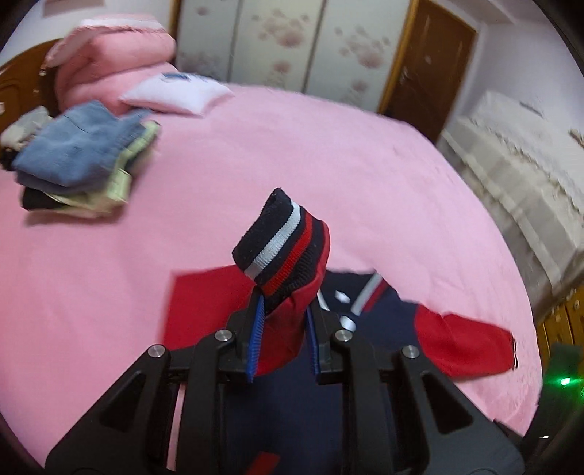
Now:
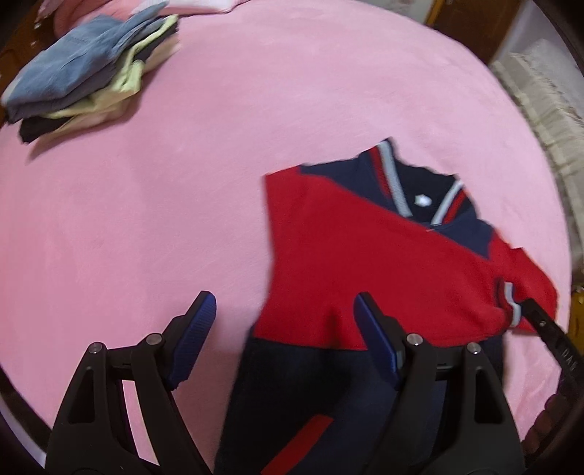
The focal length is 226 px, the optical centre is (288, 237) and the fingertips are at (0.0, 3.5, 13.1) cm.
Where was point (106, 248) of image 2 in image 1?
[101, 326]
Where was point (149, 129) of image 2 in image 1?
[136, 241]
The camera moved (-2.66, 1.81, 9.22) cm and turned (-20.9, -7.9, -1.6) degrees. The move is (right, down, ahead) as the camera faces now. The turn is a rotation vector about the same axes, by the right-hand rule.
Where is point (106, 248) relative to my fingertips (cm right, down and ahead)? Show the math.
In image 1: (101, 326)
Lens distortion: too large to triangulate
Depth ≈ 16.3 cm
Right of the camera ≈ -17.2 cm
Down from the camera ≈ 1.1 cm
Offset = (right, down, depth) - fingertips = (-17.2, 1.1, 16.3) - (0.0, 3.5, 13.1) = (-17.2, -2.4, 3.2) cm
Between the fingers? no
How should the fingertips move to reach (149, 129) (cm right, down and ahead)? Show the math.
In image 1: (136, 241)
Lens distortion: too large to triangulate
Depth ≈ 21.4 cm
Right of the camera ≈ -16.9 cm
Down from the camera ≈ -13.1 cm
Offset = (right, down, depth) - fingertips = (-16.9, -13.1, 21.4) - (0.0, 3.5, 13.1) = (-16.9, -16.6, 8.3) cm
Between the fingers? no
